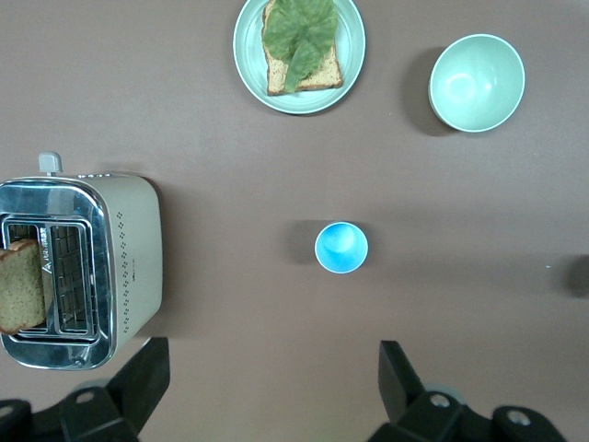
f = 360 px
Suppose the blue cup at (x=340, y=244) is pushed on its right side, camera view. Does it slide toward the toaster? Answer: yes
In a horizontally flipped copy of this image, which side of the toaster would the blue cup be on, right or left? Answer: left
